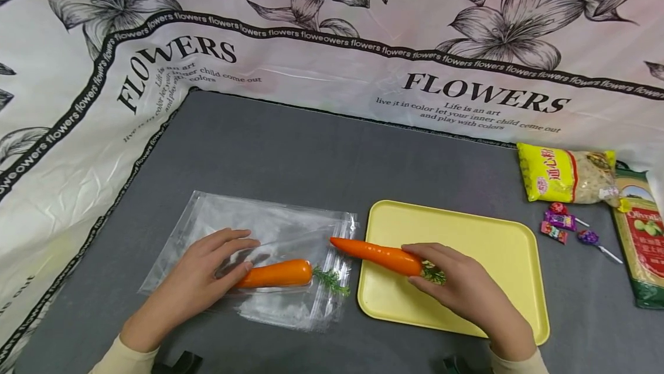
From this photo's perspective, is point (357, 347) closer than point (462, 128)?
Yes

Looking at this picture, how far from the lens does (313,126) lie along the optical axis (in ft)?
2.063

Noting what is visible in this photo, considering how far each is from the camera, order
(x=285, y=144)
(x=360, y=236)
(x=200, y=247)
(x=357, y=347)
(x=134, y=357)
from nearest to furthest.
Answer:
1. (x=134, y=357)
2. (x=200, y=247)
3. (x=357, y=347)
4. (x=360, y=236)
5. (x=285, y=144)

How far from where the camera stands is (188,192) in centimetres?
53.1

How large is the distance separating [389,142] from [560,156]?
343mm

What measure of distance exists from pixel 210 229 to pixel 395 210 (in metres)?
0.326

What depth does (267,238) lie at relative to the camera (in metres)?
0.477

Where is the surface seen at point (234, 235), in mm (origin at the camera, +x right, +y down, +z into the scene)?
(-146, 81, 433)

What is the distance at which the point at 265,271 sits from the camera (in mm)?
452

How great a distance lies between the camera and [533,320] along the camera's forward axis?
17.81 inches

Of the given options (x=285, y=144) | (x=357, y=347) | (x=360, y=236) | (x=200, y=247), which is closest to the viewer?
(x=200, y=247)

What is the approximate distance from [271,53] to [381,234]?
41.9 cm

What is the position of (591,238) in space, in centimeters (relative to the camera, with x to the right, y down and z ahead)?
(47.4, 10.4, 51.0)

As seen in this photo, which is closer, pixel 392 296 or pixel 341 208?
pixel 392 296

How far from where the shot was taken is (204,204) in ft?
1.693

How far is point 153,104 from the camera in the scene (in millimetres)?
520

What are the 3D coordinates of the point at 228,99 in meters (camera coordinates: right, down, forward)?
(-0.235, -0.220, 0.651)

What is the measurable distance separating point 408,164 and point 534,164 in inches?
9.90

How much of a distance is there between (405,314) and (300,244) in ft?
0.683

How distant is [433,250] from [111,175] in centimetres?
51.5

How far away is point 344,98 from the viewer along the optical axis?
0.601m

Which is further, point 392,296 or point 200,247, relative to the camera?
point 392,296

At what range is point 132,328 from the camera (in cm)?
32.8
